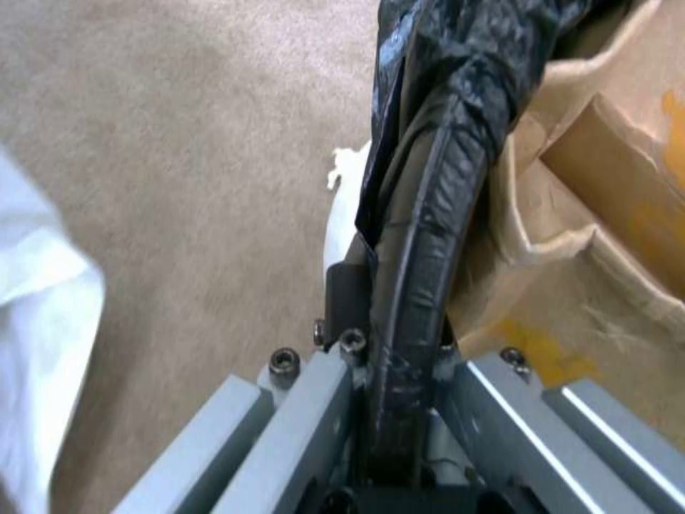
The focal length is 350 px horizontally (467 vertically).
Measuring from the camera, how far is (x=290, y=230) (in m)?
0.534

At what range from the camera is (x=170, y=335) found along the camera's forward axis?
43.6 cm

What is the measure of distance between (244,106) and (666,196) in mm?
599

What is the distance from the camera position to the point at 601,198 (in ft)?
0.387

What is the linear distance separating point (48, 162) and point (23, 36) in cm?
20.5

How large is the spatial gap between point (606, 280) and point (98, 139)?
620 millimetres

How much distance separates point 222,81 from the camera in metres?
0.621

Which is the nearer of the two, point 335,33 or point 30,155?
point 30,155

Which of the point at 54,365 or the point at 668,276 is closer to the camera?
the point at 668,276

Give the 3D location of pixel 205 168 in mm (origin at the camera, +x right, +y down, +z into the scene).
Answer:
(-210, -105, 542)

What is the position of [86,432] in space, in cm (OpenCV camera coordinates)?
(-27.7, 14.2, 37.7)

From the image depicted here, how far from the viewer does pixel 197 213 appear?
508mm

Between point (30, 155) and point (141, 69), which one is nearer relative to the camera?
point (30, 155)

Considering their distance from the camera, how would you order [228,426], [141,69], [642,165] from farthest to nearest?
[141,69] → [642,165] → [228,426]

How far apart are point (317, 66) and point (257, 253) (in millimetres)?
347

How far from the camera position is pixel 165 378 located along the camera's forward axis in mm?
416

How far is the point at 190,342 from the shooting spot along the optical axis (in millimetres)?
438

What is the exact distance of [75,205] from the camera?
1.543 feet

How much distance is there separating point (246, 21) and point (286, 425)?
75.2 cm

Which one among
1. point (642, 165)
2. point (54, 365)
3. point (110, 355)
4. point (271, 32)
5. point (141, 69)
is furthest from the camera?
point (271, 32)

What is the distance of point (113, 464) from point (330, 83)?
1.867 ft

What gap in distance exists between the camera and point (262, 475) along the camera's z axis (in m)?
0.063

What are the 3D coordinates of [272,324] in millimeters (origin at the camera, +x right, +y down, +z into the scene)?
(-92, 67, 471)
